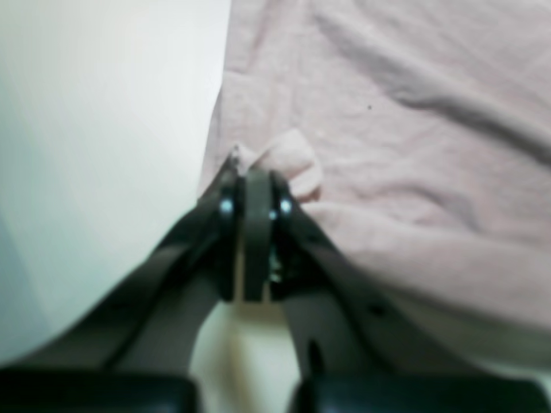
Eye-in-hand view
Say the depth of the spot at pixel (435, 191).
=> About 9.1 inches.
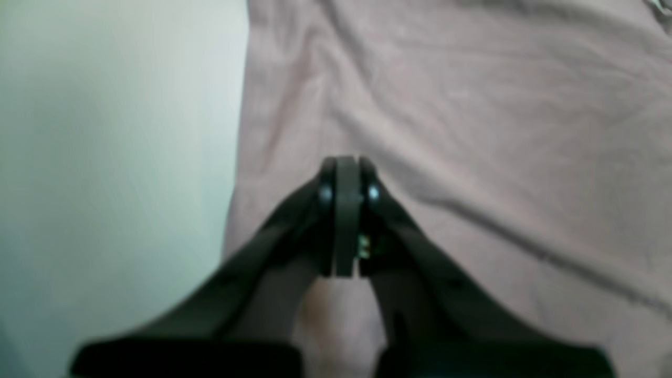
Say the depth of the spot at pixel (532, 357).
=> About 1.5 inches.
